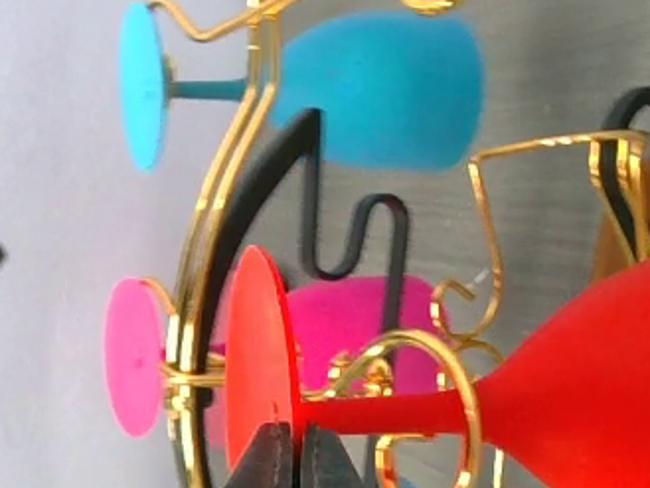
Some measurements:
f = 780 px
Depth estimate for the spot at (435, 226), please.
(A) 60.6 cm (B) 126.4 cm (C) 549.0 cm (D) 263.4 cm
A
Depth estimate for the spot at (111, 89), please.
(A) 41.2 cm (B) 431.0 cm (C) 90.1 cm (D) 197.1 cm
C
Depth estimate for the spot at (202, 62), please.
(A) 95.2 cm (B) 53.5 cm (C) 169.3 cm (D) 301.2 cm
A
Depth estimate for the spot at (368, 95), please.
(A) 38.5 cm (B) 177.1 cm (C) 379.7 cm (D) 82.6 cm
A
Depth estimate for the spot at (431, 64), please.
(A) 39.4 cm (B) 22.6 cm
A
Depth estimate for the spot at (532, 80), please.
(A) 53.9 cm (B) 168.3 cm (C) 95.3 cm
A
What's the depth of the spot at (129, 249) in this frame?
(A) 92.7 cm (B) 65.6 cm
A
